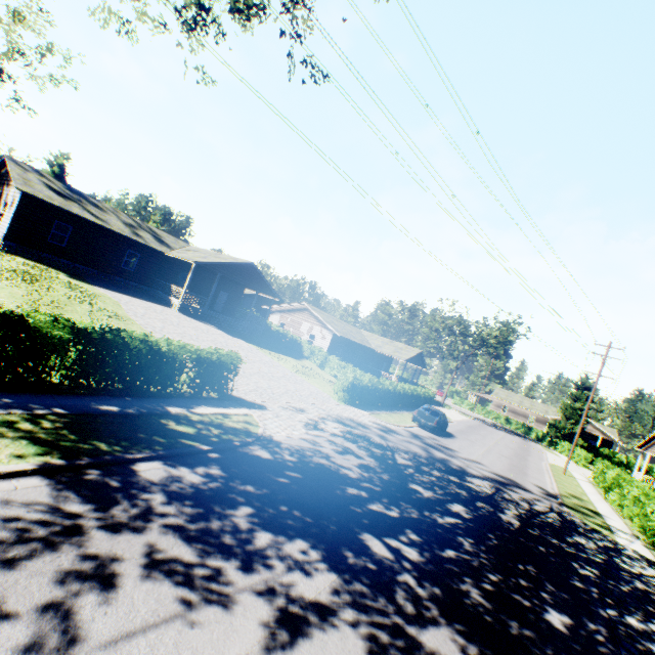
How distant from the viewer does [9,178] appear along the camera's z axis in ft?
78.5

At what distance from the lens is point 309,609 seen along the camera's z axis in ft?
16.1

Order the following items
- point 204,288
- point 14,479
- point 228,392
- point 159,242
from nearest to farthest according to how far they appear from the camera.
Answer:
1. point 14,479
2. point 228,392
3. point 159,242
4. point 204,288

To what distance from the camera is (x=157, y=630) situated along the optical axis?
382cm

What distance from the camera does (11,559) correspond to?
4004 mm

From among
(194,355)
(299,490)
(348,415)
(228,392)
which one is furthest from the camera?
(348,415)

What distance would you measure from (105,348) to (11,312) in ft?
6.97

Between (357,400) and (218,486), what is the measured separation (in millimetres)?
17270

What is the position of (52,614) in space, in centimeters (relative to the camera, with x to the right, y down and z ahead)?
(-301, 314, 358)

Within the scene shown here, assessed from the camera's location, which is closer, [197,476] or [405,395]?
[197,476]

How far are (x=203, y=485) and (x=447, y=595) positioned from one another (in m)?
5.38

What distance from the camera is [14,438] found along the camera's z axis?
19.8 feet

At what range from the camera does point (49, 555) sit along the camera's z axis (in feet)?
13.9

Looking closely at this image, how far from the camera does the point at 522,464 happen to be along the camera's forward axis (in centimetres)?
2544

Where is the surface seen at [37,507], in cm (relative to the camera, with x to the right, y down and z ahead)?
(-434, 268, 489)

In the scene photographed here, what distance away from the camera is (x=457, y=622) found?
19.0ft

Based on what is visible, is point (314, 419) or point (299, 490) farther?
point (314, 419)

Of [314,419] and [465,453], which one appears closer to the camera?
[314,419]

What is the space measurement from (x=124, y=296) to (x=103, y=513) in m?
22.1

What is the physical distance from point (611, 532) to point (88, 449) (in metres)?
21.0

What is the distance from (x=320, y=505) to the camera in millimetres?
7992

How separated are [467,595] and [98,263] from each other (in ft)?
99.2

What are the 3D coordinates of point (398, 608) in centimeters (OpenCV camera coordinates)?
(122, 480, 560)
